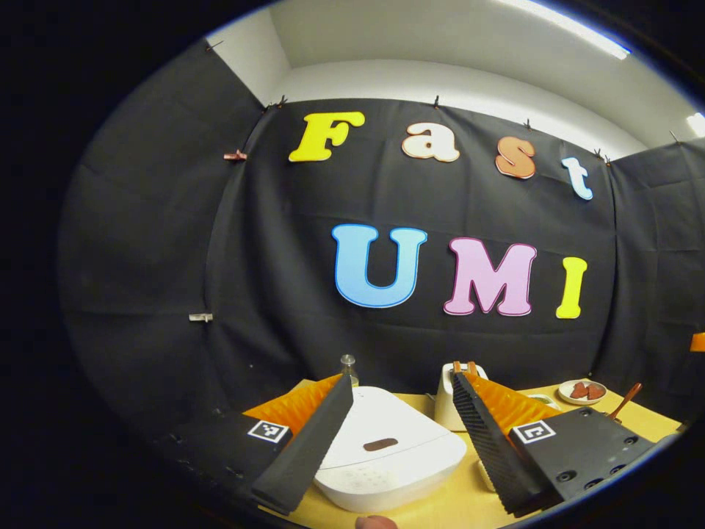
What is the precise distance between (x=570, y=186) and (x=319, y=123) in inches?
46.80

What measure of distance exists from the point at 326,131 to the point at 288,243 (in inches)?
22.85

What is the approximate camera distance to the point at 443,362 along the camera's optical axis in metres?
0.714

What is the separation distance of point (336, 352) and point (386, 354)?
0.572 ft

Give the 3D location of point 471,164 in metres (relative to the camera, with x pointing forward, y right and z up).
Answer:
(0.780, 0.455, 0.470)

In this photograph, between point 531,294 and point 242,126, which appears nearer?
point 531,294

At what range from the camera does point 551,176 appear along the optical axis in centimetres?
68.2

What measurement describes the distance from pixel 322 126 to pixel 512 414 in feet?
3.780

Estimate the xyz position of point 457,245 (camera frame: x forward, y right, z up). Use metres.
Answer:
(0.754, 0.360, 0.076)

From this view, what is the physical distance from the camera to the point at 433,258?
0.765 meters

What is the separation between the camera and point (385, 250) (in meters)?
0.791

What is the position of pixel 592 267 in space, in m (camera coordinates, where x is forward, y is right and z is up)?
(0.603, 0.996, -0.005)

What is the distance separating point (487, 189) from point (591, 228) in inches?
21.99

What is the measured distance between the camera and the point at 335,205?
83.5 cm

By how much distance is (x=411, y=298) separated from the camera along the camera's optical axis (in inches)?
29.93

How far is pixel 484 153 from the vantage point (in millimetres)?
774

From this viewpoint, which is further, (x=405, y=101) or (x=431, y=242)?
(x=405, y=101)

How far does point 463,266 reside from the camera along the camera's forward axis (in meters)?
0.744

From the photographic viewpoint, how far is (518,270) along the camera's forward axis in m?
0.695

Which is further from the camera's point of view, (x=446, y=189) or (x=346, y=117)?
(x=346, y=117)

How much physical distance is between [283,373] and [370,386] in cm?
33.6
